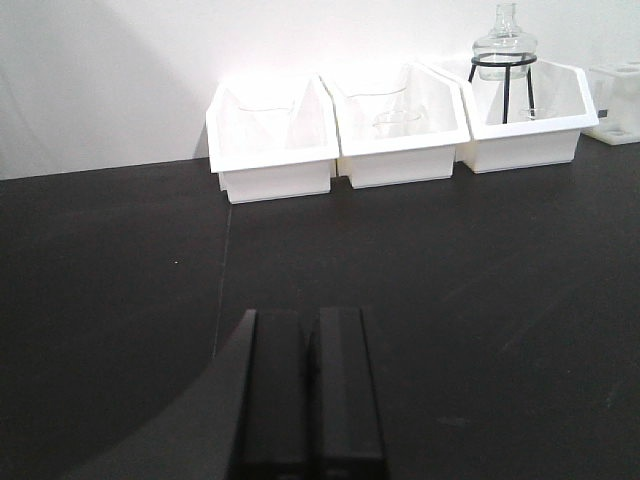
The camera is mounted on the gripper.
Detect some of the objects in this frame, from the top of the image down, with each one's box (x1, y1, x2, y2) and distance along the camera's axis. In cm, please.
1. clear glass jug: [473, 3, 537, 81]; 61.6 cm
2. black metal stand: [468, 53, 537, 124]; 61.8 cm
3. white plastic container: [434, 59, 598, 173]; 61.8 cm
4. white plastic container: [585, 61, 640, 145]; 70.4 cm
5. white plastic container: [322, 64, 470, 188]; 59.4 cm
6. white plastic container: [206, 75, 339, 203]; 75.9 cm

